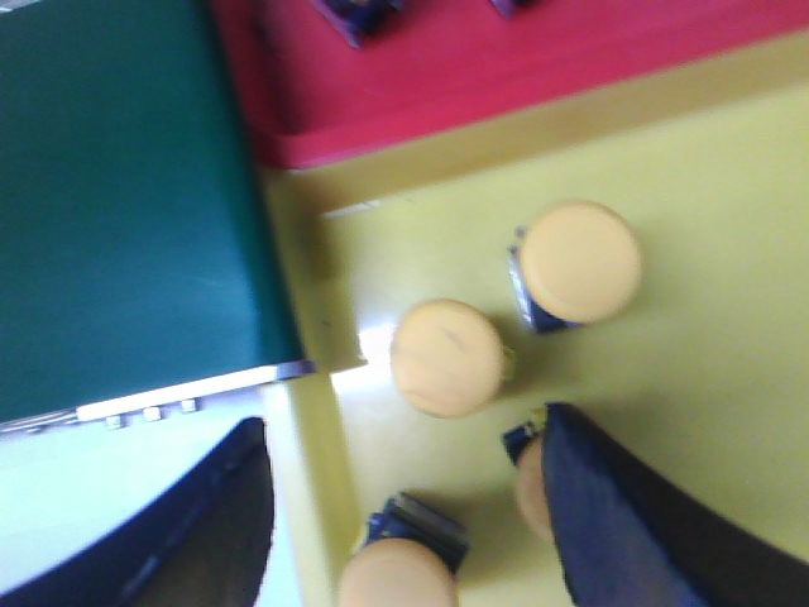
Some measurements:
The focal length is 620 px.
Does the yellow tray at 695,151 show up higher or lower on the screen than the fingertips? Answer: In the shot, the yellow tray at 695,151 appears higher than the fingertips.
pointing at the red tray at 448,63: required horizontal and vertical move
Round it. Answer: Just 0.02 m right and 0.07 m up.
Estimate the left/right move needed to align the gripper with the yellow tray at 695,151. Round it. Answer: Approximately 0.12 m right.
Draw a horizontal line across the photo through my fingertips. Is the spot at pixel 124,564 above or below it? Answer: The spot at pixel 124,564 appears below the fingertips in the photo.
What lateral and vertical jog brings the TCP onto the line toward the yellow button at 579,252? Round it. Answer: That's 0.05 m right and 0.01 m up.
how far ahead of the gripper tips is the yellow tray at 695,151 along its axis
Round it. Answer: That'd be 0.17 m.
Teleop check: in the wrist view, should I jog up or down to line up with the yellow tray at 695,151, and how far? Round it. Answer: You need 0.03 m up.
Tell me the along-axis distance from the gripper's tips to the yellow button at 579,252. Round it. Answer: Around 0.09 m forward.
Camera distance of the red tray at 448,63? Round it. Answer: That's 0.28 m.
